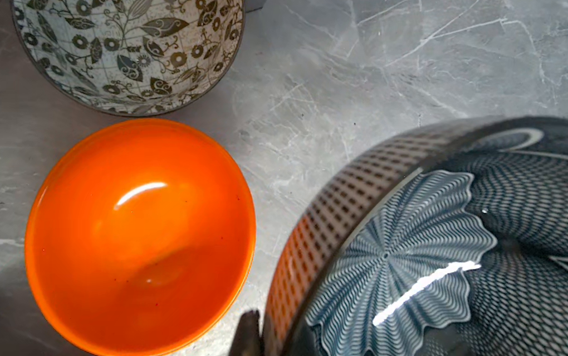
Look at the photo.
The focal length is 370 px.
- Between pixel column 383, row 318 and the orange bowl at column 140, row 236, how far is it? (Unit: cm)
= 15.4
- Please report how much more distance separates the camera from the orange bowl at column 140, row 236 than from pixel column 383, row 318. (Unit: cm)
= 9.3
- how far between pixel column 376, row 178 and pixel column 378, row 11
(Unit: cm)
= 26.1
- Looking from the camera, how much further away is pixel column 214, row 131 than pixel column 216, row 73? (Unit: cm)
= 5.3
